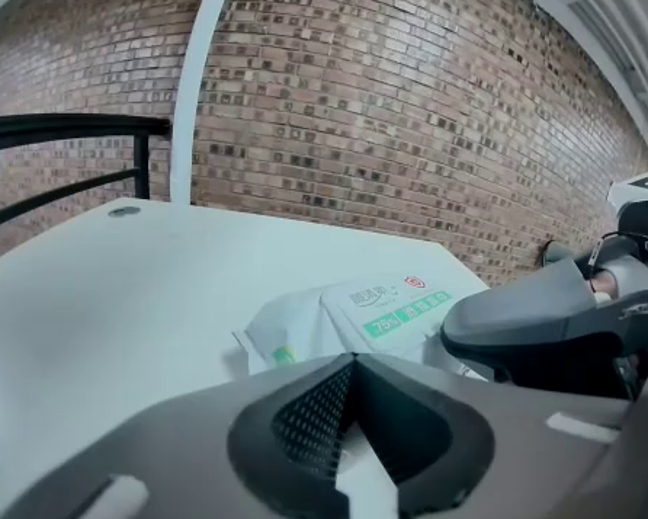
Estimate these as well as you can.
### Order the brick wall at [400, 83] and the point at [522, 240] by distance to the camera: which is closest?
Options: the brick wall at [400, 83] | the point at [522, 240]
the brick wall at [400, 83]

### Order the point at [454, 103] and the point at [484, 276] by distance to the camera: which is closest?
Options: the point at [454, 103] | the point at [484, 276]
the point at [454, 103]

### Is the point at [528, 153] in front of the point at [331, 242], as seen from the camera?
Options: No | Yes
No

